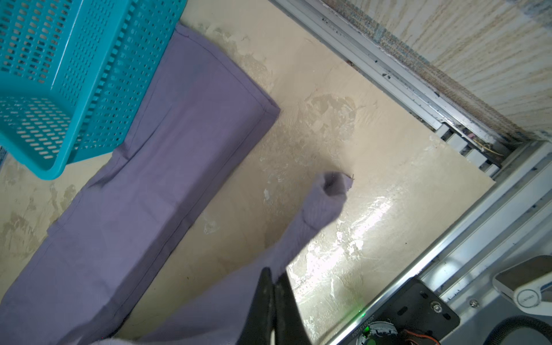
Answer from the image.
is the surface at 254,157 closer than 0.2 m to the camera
nope
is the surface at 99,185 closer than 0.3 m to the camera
nope
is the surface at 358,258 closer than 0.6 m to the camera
yep
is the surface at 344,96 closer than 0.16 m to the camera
nope
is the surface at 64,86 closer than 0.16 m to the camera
nope
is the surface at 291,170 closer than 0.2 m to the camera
nope
